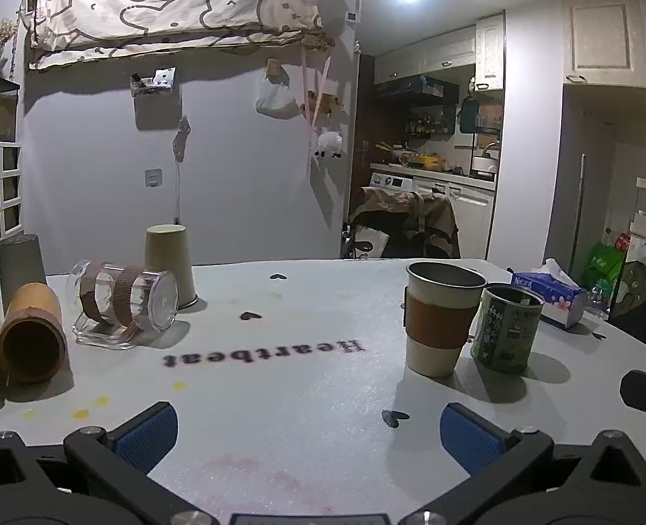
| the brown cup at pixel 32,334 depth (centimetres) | 32.1 |
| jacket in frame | Y |
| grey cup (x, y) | 20,265 |
